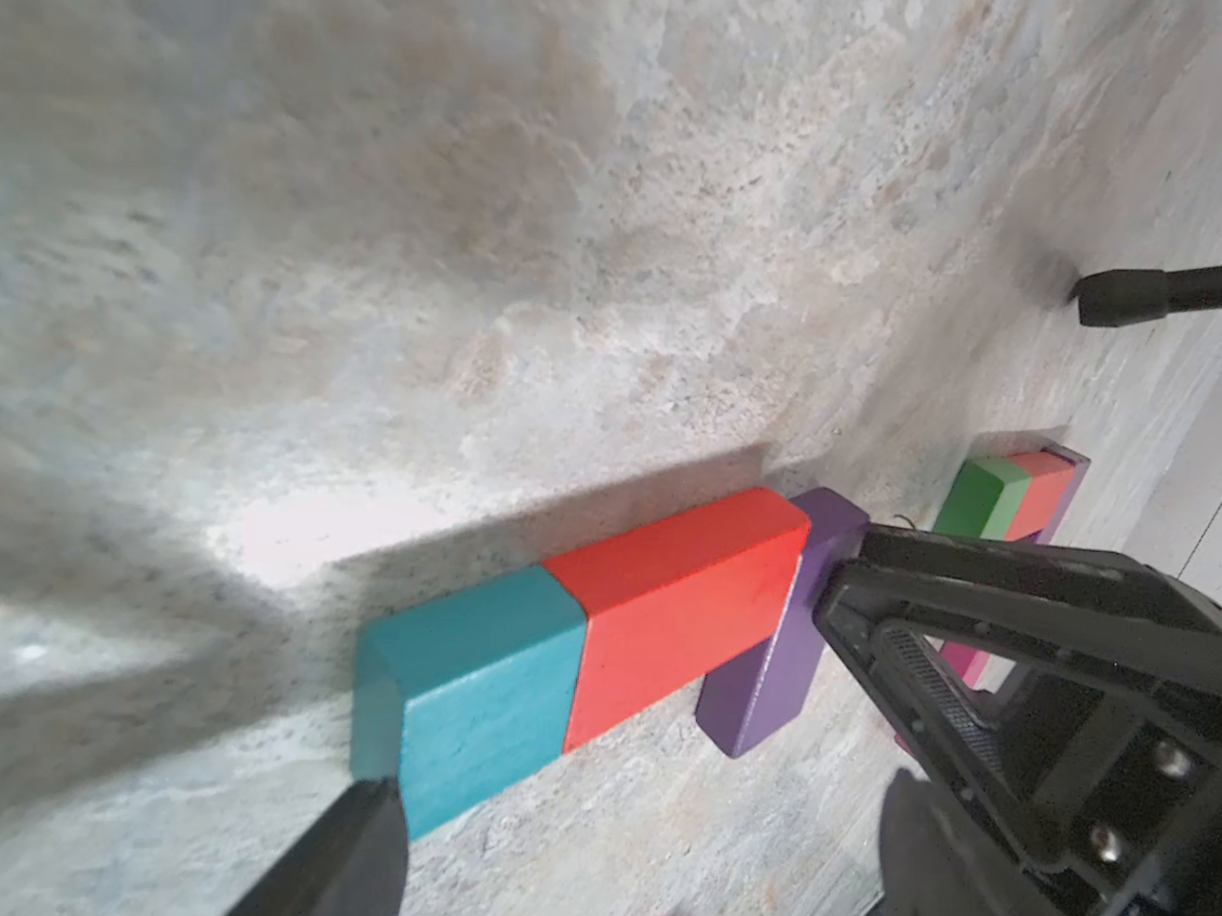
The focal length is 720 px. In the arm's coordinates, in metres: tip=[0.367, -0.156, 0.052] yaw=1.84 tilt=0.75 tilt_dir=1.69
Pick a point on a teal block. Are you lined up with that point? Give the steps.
Teal block: at (483, 682)
Where the gripper would land, going straight down: (545, 691)
Gap right in the image ≈ -0.009 m
Gap up in the image ≈ 0.010 m
Image right, in the arm's axes = (cos(yaw), sin(yaw)) = (cos(1.84), sin(1.84)) = (-0.266, 0.964)
Image up, in the arm's axes = (-sin(yaw), cos(yaw)) = (-0.964, -0.266)
Move = gap right * image right + gap up * image up = -0.009 * (-0.266, 0.964) + 0.010 * (-0.964, -0.266) = (-0.007, -0.011) m
Goal = tip + move = (0.367, -0.156) + (-0.007, -0.011) = (0.360, -0.167) m
Length of the move = sqrt((-0.007)^2 + (-0.011)^2) = 0.013 m
Lined up (within 0.02 m)? 0.013 < 0.02, so yes
